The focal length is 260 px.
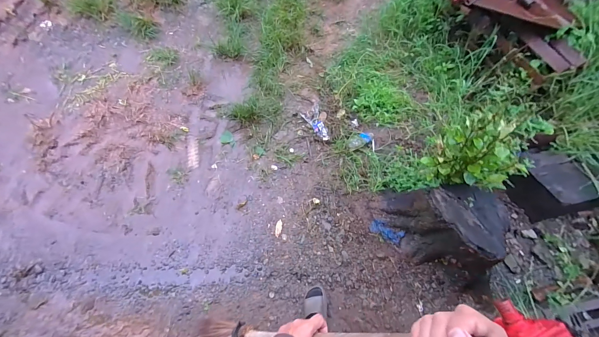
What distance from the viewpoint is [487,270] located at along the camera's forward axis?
1.18 m

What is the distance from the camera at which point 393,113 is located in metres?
1.82

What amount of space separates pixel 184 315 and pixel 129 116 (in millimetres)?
1283

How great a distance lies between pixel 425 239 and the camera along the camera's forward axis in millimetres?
1252

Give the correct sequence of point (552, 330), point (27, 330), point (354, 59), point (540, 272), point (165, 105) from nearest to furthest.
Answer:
point (552, 330), point (27, 330), point (540, 272), point (165, 105), point (354, 59)

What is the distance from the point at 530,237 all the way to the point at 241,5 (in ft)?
8.18

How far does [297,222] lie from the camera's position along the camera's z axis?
142.9 cm

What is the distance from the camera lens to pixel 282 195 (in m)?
1.51

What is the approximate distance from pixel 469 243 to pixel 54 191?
2.13 m

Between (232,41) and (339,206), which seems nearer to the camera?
(339,206)

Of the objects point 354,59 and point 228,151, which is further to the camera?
point 354,59

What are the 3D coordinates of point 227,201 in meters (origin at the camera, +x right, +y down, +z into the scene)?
(-0.411, 0.186, 1.501)

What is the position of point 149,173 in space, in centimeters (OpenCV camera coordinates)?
(-89.5, 3.1, 158.3)

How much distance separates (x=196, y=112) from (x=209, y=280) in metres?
1.07

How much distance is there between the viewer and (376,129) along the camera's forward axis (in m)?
1.80

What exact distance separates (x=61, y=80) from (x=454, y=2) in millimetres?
2622

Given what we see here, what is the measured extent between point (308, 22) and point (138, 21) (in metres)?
1.38

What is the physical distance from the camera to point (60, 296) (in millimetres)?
1299

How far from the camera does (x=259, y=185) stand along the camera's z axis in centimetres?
153.9

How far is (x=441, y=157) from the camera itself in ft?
3.91

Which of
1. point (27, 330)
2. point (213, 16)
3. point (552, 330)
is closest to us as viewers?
point (552, 330)

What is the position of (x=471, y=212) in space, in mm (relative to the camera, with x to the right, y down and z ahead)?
(739, 191, 1139)

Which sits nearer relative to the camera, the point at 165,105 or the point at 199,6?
the point at 165,105
